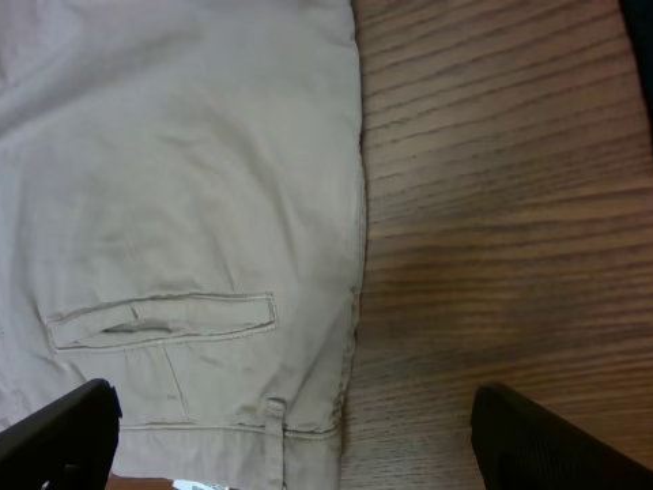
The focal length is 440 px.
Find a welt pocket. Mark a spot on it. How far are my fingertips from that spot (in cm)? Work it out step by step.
Where the fingertips would meet: at (293, 405), depth: about 9.5 cm
Welt pocket: at (187, 317), depth: about 27.6 cm
Ahead = object depth - fingertip depth = 27.6 - 9.5 = 18.1 cm
Right of the fingertips: about -6.7 cm
Down from the fingertips: about 1.2 cm
Total distance = sqrt(ahead^2 + right^2 + down^2) = sqrt(18.1^2 + (-6.7)^2 + 1.2^2) = 19.3 cm
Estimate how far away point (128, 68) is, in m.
0.273
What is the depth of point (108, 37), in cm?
27.5
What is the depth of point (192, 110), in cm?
26.6
